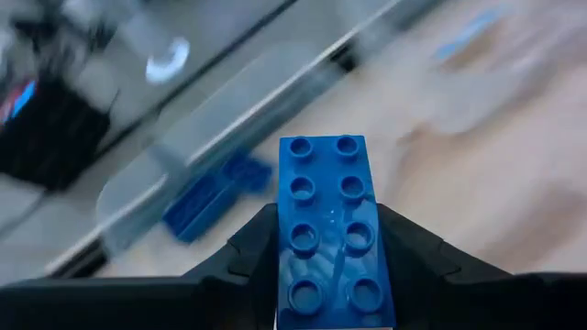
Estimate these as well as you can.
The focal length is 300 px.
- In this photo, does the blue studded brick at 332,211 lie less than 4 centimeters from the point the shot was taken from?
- no
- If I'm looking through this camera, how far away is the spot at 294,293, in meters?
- 0.079 meters
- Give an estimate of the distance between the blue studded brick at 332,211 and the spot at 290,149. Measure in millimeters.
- 27 millimeters
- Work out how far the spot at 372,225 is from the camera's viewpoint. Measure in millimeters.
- 90 millimeters
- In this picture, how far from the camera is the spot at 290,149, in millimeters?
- 105 millimeters
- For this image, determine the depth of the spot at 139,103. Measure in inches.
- 69.0 inches
